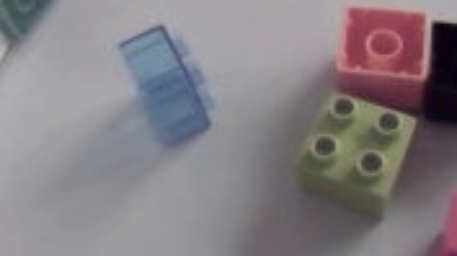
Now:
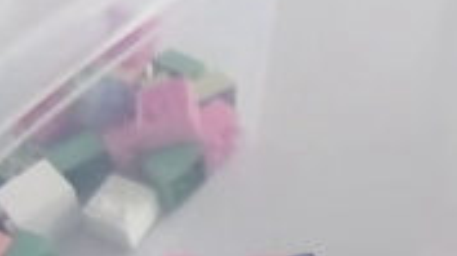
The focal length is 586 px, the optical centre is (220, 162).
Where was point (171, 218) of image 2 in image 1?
[24, 47]
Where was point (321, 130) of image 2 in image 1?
out of view
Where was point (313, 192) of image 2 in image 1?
out of view
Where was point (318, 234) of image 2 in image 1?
[193, 14]
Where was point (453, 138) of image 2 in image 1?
out of view
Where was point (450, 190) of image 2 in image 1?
out of view
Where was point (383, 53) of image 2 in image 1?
out of view
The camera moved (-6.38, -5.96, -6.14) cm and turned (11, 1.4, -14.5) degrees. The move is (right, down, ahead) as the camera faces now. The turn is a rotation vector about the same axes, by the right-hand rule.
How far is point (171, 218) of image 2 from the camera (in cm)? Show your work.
In image 1: (24, 47)
Lens distortion: too large to triangulate
Depth by eye ≈ 34.2 cm
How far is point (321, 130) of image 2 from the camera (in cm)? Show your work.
In image 1: out of view, so can't triangulate
Depth by eye ≈ 38.2 cm
